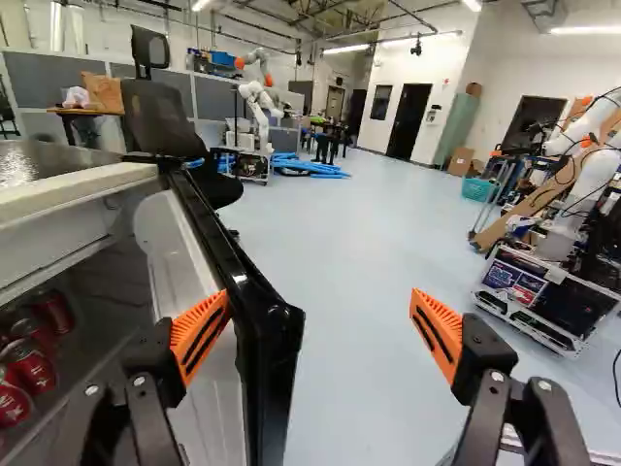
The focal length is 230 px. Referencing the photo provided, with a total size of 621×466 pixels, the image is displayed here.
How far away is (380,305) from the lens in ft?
4.480

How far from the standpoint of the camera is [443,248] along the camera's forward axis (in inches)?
86.93

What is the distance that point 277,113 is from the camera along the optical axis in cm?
285.5

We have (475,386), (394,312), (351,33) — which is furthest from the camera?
(351,33)

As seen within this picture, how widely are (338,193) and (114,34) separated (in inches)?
270.15

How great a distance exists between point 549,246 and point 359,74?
8.820 meters

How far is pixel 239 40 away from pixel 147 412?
912.0 centimetres

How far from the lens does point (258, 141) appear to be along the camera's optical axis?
3109 millimetres

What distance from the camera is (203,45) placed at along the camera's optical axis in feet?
20.485

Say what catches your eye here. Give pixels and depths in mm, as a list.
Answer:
- teal basket (478, 189): 3958 mm

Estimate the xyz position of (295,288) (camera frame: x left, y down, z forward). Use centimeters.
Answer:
(14.7, 27.0, 137.2)

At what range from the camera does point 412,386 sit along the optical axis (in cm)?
95.4

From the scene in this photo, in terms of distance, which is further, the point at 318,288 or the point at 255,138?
the point at 255,138

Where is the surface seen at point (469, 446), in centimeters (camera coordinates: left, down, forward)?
(-5.2, 7.1, 8.0)

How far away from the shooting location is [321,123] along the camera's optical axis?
589.8cm

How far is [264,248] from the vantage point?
1.734 metres

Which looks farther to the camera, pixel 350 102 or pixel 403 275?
pixel 350 102

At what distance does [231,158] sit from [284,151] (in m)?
1.255
